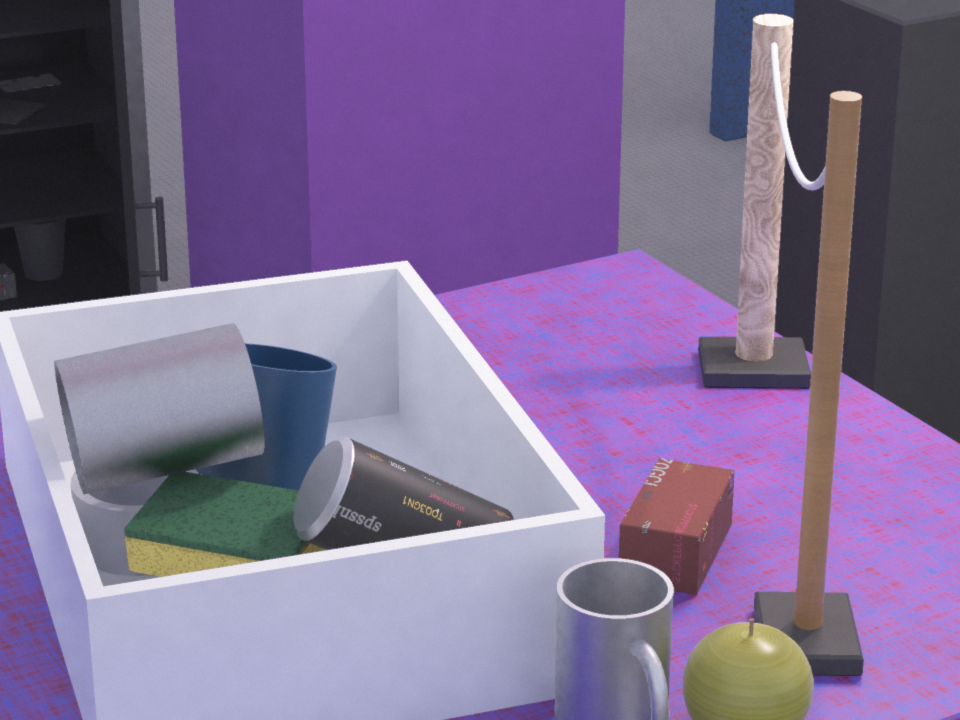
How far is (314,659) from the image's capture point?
129.8cm

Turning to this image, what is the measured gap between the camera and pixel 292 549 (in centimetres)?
134.4

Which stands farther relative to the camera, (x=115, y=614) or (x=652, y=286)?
(x=652, y=286)

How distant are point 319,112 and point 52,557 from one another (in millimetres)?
1214

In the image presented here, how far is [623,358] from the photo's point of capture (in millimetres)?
1795

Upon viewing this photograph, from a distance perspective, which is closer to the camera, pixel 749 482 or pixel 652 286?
pixel 749 482

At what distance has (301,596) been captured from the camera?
4.192ft

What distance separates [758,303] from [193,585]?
0.629m

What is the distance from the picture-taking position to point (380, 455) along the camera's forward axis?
134.9cm

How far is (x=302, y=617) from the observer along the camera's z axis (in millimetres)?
1284

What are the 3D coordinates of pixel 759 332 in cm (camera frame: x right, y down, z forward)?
(21.3, -2.1, 174.5)

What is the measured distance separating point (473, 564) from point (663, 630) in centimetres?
11.7

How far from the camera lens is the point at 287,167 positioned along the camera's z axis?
2.604 m

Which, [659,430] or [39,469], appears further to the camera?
[659,430]

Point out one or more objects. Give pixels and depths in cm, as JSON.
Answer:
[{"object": "mug", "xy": [160, 407], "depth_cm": 137.0}]

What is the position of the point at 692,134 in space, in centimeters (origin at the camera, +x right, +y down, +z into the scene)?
(41.3, -43.8, 443.7)

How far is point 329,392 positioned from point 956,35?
1.439 meters

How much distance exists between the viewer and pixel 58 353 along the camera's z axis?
5.234 ft
